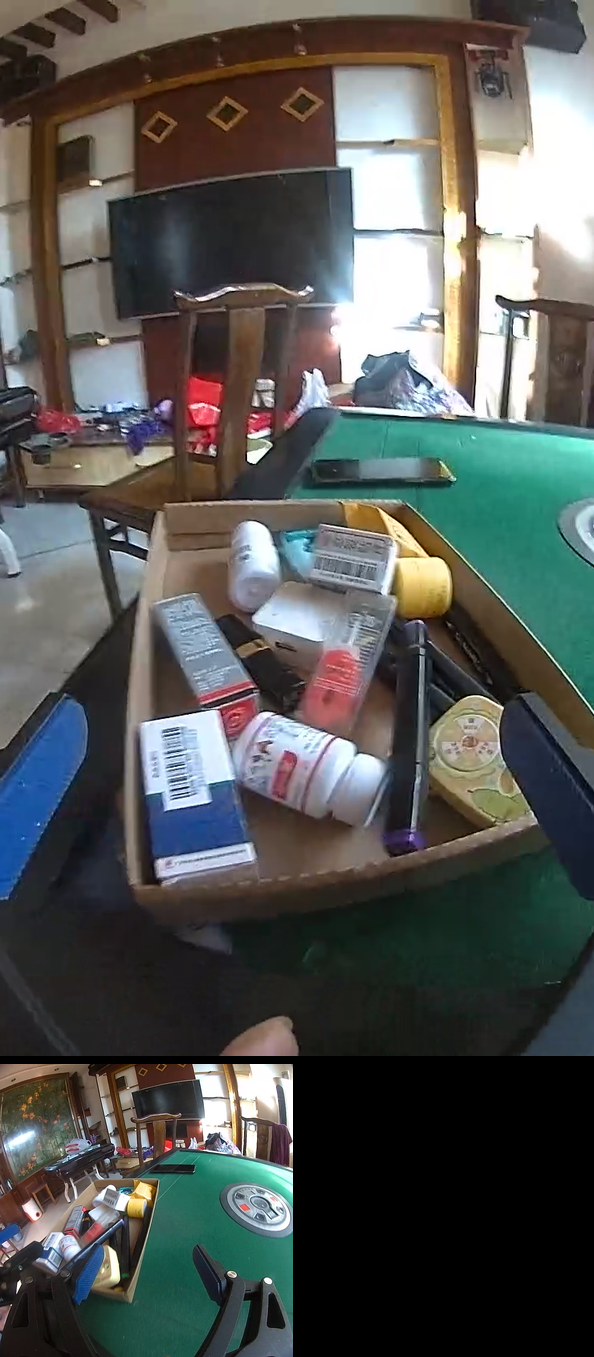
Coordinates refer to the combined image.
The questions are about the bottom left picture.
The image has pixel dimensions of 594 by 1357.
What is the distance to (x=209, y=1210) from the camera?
28.0 centimetres

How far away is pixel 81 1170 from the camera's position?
1.480 metres

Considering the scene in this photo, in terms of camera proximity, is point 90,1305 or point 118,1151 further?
point 118,1151

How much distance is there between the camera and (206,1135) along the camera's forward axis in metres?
1.873

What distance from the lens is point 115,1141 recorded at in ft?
9.233

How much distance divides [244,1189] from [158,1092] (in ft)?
7.553

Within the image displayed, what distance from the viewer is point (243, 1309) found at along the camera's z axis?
0.109 metres

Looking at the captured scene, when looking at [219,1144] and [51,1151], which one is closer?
[219,1144]

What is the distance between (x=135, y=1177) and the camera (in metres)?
0.474

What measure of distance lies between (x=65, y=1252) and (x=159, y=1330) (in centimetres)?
17.8

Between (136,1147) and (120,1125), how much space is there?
2.021ft

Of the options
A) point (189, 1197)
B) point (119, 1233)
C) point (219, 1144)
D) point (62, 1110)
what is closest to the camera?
point (119, 1233)

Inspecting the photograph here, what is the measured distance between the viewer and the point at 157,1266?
19.9 centimetres

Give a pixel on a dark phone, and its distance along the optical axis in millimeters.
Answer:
(173,1168), 480 millimeters

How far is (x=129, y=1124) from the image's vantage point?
2483 mm

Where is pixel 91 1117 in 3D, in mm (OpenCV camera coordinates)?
(-1385, -2335, 2713)

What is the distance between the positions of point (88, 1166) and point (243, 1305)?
178.7 centimetres

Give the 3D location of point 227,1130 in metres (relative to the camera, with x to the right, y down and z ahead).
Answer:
(1.228, -1.231, 1.605)
